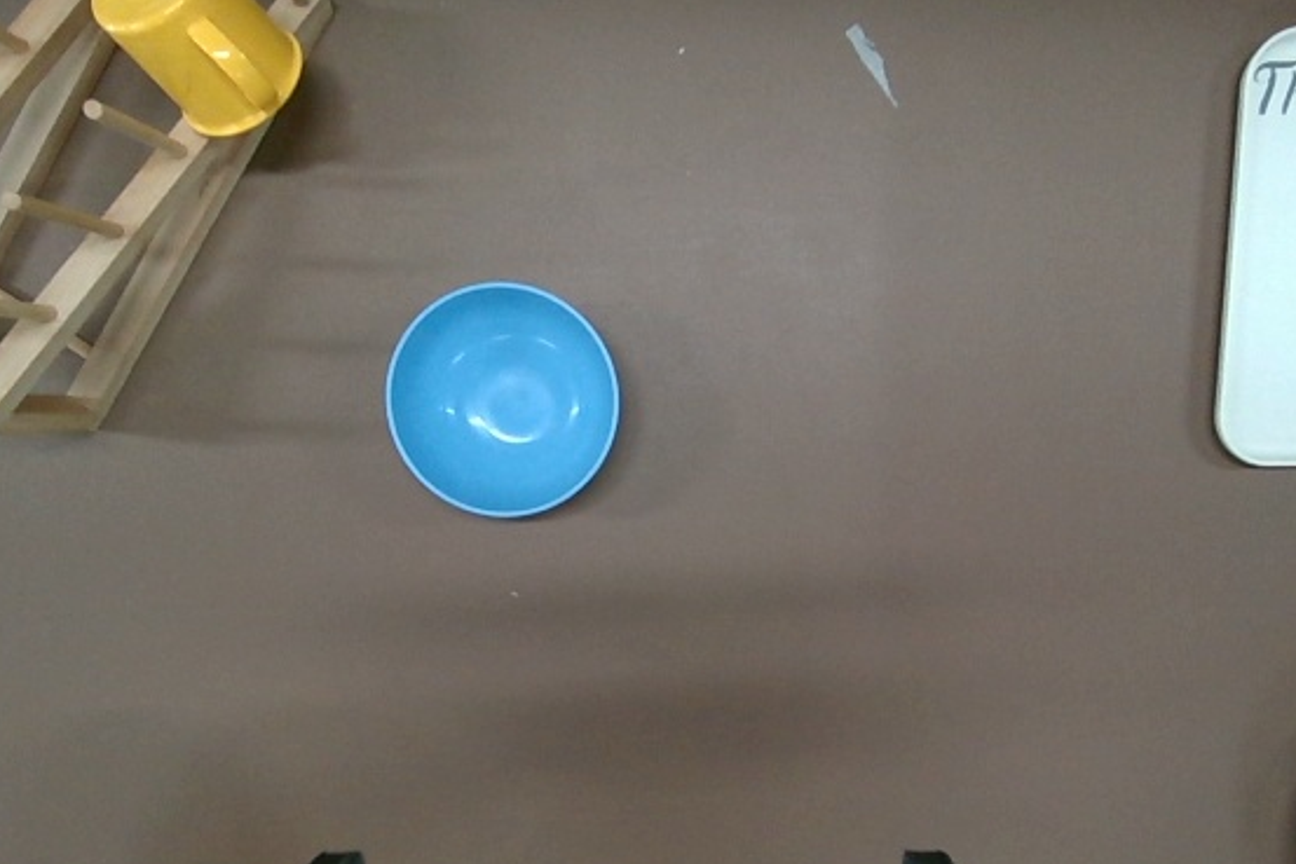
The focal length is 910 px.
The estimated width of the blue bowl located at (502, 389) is 13 centimetres.
